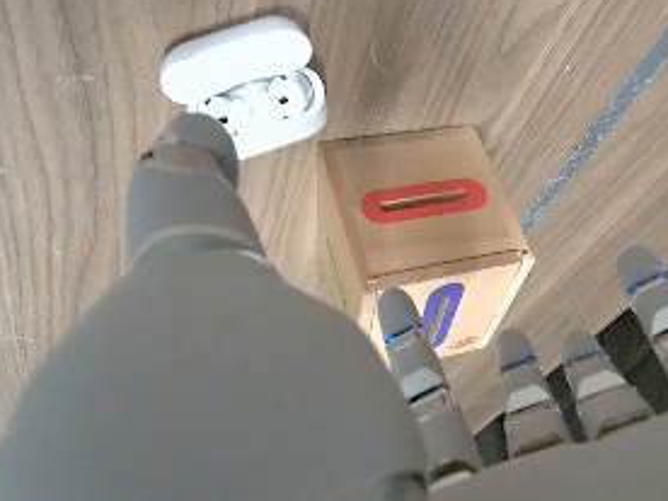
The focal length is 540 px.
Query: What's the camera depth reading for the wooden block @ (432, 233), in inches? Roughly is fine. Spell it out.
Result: Ten inches.
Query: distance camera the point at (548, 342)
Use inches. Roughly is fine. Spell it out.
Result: Twenty-three inches.
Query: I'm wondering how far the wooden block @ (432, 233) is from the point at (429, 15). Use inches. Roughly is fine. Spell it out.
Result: Three inches.
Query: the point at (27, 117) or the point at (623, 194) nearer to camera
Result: The point at (27, 117).
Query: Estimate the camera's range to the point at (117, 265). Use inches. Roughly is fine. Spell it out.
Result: Thirteen inches.
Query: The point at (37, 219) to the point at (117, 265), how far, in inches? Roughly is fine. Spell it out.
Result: Two inches.
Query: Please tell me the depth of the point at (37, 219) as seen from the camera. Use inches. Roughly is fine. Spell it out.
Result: Eleven inches.
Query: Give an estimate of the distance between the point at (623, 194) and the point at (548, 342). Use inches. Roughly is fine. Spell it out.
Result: Ten inches.
